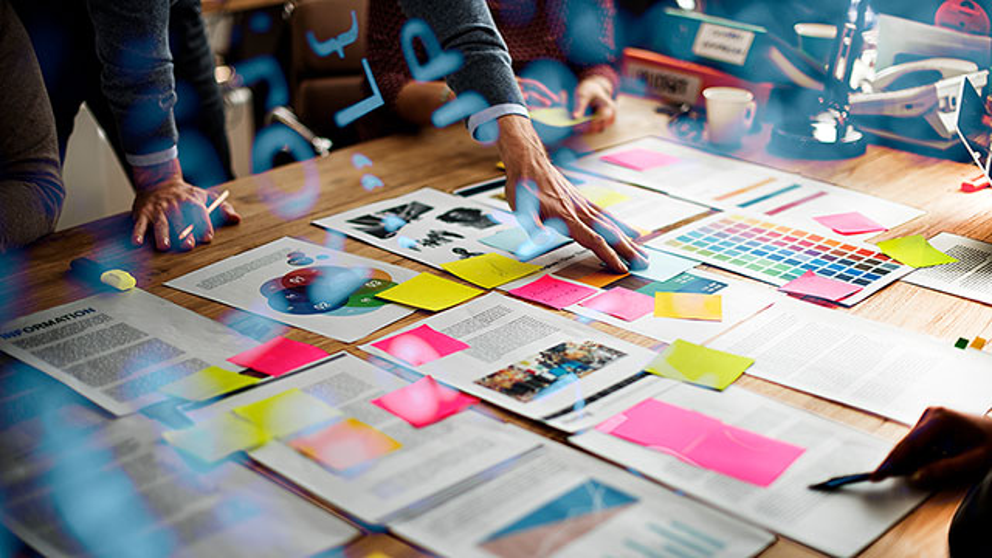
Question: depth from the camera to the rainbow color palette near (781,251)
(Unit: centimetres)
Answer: 129.8 cm

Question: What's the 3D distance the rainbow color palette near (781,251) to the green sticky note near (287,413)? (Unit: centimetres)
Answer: 52.9 cm

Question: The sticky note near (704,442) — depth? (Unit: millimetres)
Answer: 987 mm

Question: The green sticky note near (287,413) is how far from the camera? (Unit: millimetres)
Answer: 1012 mm

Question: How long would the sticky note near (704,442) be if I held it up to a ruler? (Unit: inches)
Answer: 5.4 in

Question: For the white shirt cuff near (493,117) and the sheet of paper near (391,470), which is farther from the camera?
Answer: the white shirt cuff

